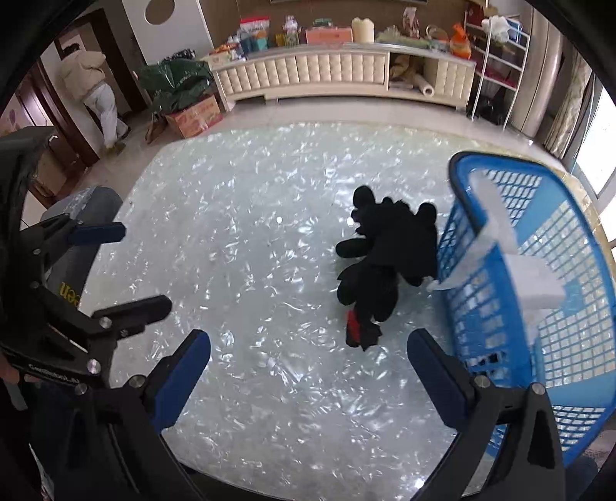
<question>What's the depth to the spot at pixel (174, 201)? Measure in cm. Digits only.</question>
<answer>33.4</answer>
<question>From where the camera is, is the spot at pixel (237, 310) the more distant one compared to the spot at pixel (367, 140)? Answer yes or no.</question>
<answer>No.</answer>
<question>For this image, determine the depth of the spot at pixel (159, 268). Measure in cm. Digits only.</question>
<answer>27.7</answer>
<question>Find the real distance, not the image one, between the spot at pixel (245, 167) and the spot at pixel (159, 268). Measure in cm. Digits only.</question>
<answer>20.1</answer>
